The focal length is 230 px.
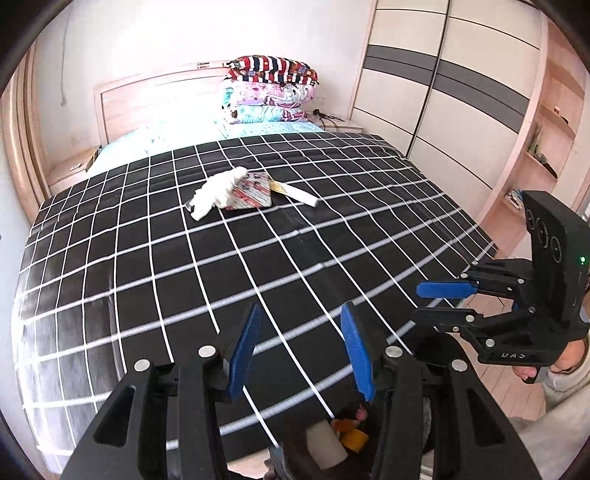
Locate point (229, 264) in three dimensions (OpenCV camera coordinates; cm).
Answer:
(-7.2, 1.2, 22.1)

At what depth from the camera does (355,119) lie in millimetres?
2068

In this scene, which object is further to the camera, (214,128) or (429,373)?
(214,128)

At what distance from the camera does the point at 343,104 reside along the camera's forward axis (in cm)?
197.1

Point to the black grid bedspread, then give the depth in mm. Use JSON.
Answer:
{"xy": [258, 266], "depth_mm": 225}

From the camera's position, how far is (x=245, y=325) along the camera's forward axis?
94mm

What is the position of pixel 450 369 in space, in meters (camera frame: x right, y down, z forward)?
(0.054, 0.042, 0.060)

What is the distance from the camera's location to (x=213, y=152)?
1.216 feet

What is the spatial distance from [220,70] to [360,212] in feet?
5.902

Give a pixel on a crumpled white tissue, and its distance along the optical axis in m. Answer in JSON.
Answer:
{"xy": [220, 191], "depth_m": 0.245}

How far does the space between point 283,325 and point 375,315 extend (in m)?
0.090

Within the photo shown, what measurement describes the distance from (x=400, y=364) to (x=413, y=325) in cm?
16.1

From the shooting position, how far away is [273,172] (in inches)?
13.68

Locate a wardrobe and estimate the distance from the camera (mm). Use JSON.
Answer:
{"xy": [443, 92], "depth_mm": 1170}

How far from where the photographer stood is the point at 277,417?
134 millimetres

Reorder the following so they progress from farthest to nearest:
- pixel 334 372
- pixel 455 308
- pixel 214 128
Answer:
1. pixel 214 128
2. pixel 334 372
3. pixel 455 308

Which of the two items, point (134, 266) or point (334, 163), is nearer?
point (134, 266)

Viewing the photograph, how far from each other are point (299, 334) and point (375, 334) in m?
0.108

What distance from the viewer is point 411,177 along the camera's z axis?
436mm

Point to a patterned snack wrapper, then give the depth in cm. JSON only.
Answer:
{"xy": [253, 191], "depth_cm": 28.8}

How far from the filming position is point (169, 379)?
0.206ft

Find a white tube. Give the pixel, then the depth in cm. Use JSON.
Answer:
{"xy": [298, 193], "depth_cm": 30.0}
